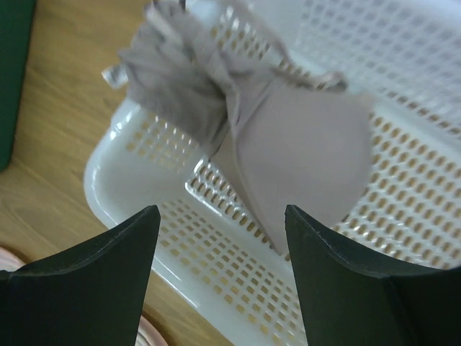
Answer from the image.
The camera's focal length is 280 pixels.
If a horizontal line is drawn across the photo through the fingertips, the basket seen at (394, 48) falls above it.
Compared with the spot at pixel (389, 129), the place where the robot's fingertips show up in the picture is lower.
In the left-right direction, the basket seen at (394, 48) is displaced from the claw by 13.9 cm right.
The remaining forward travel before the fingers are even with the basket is 14.3 cm.
